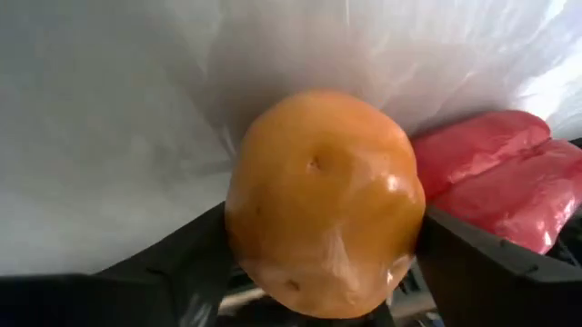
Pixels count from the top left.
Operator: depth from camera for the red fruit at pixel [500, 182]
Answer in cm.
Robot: 11.9 cm
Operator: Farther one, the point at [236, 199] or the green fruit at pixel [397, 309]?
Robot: not in this picture
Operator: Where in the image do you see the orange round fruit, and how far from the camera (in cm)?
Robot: [324, 200], 7.5 cm
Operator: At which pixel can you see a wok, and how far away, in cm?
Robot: can't see any wok
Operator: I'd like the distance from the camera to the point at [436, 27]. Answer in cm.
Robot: 9.1 cm
